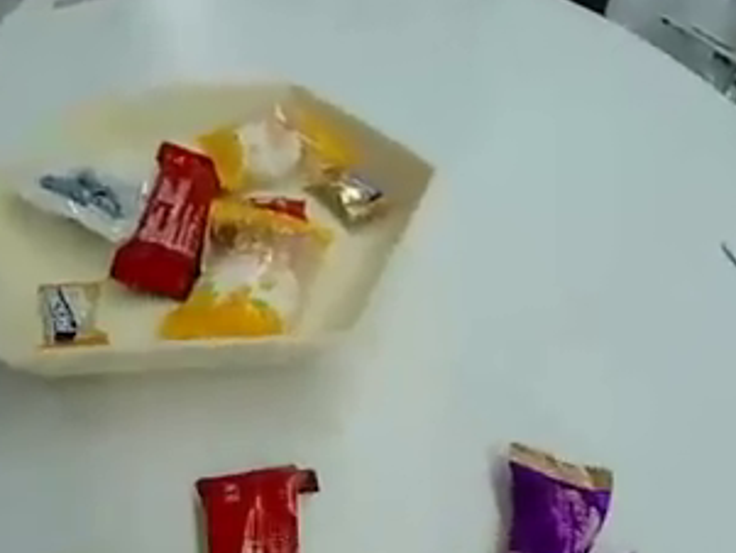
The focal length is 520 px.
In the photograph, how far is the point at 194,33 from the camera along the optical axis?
474mm

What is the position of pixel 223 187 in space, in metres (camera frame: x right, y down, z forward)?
(-0.067, -0.044, 0.238)

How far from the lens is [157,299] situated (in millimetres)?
193

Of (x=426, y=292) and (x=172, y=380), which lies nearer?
(x=172, y=380)

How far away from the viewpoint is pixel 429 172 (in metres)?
0.24

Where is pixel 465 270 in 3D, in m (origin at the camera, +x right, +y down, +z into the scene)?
(0.046, -0.004, 0.241)

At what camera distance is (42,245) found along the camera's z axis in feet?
0.68

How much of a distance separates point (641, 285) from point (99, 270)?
0.907ft

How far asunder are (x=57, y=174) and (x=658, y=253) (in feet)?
1.14

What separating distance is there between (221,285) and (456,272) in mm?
109

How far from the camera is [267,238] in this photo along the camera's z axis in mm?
203

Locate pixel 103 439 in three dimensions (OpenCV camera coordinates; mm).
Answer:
(-89, 54, 152)

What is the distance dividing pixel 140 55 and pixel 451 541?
464 millimetres

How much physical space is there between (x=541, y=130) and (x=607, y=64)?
36.9 centimetres

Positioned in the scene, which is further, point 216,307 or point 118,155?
point 118,155

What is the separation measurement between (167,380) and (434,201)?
17.0cm

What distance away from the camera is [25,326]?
0.550 ft

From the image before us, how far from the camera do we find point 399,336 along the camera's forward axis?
0.20 m

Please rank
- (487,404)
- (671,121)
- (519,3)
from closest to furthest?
(487,404) → (671,121) → (519,3)

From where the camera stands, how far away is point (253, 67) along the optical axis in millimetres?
400

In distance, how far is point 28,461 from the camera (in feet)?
0.46

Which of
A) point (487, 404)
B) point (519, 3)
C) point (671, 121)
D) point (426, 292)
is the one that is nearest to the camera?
point (487, 404)

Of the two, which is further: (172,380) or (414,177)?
(414,177)
